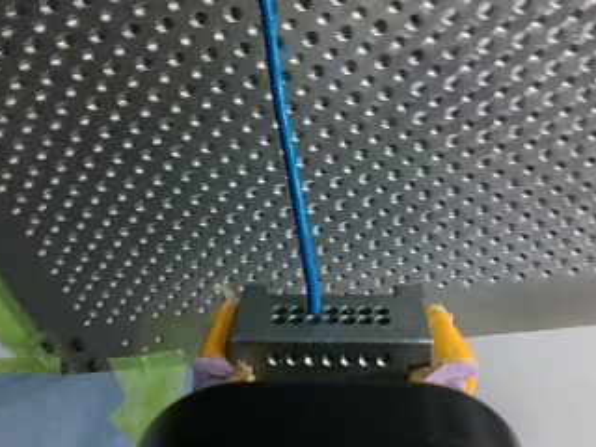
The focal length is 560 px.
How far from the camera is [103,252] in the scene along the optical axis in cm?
42.8

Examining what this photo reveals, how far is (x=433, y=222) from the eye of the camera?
15.29 inches

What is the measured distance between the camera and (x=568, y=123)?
1.109 ft

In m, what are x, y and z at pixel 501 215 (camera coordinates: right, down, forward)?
(0.140, -0.006, 0.381)

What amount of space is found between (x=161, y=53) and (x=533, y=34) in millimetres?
208

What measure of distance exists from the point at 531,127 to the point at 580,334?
208 millimetres

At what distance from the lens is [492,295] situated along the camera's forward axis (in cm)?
42.7

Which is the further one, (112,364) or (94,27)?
(112,364)

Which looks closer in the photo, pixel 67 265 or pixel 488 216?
pixel 488 216

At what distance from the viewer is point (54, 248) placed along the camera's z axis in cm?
42.7

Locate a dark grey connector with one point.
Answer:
(328, 328)

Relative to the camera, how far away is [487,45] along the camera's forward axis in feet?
1.03

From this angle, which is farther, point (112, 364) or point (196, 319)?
point (112, 364)

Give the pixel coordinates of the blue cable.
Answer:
[293, 166]

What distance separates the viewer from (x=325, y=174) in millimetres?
371

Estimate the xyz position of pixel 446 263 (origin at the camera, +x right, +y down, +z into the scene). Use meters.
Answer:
(0.110, 0.030, 0.411)

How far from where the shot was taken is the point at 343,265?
1.379 ft

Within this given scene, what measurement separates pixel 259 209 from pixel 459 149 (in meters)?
0.14

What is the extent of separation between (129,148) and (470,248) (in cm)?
24.4
